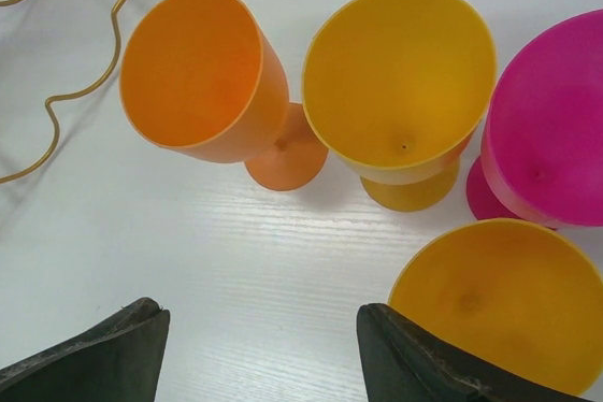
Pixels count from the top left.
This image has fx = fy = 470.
Is the gripper more to the left than the yellow bowl @ (545, 312) is? (yes/no)

yes

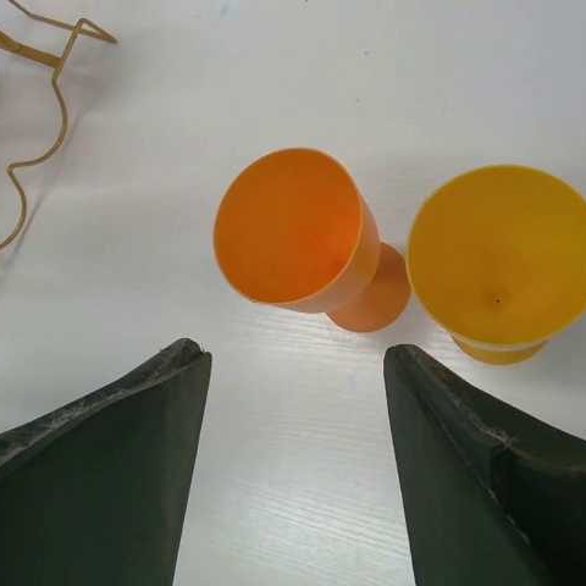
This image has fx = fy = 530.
Is the gripper more to the left than the yellow bowl @ (507, 247) is? (yes/no)

yes

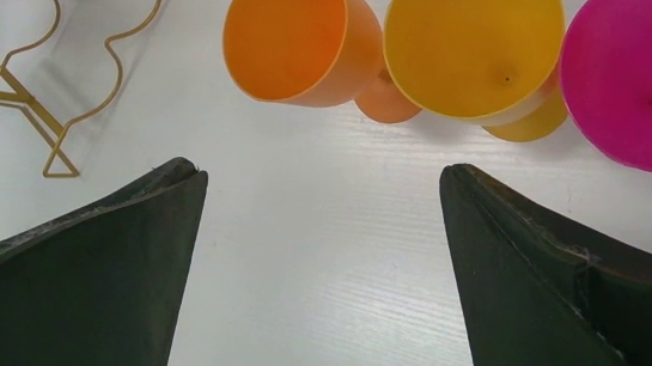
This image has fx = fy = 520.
Is the gripper more to the left than the yellow bowl @ (473, 34) is? (yes/no)

yes

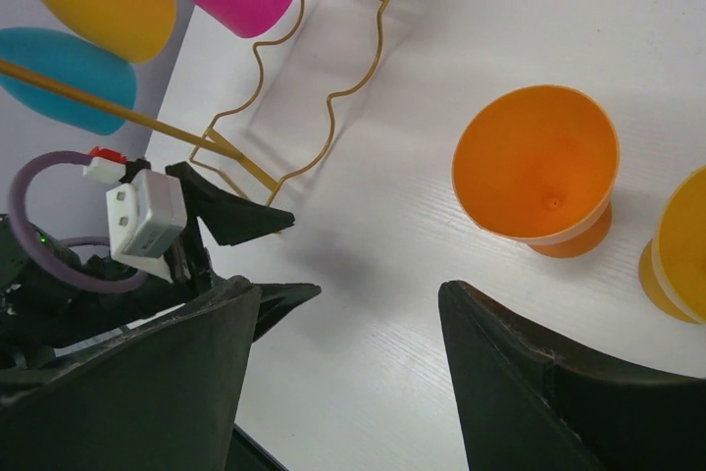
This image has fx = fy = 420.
Is the gripper more to the left than the orange bowl @ (535, 159) is? (yes/no)

yes

